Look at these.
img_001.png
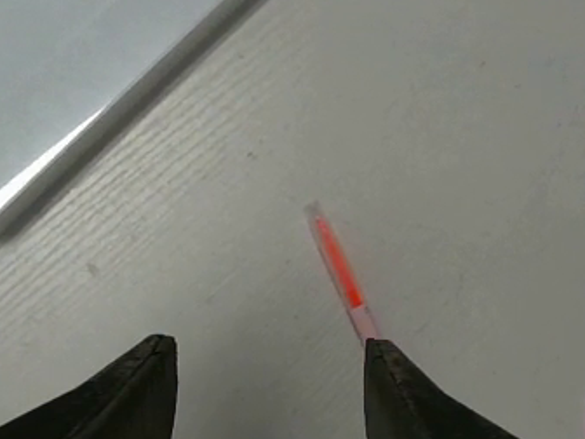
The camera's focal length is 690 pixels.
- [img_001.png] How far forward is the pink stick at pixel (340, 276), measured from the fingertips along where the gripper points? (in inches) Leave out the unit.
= 5.0
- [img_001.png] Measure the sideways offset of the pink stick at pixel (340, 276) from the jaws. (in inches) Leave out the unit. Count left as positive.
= -1.1
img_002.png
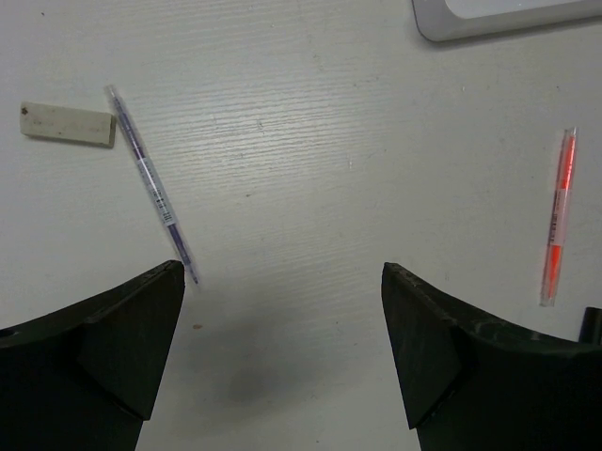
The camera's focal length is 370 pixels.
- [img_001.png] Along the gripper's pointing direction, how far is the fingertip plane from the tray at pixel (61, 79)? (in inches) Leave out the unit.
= 6.9
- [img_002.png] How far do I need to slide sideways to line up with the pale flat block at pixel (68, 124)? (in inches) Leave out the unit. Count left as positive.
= 5.5
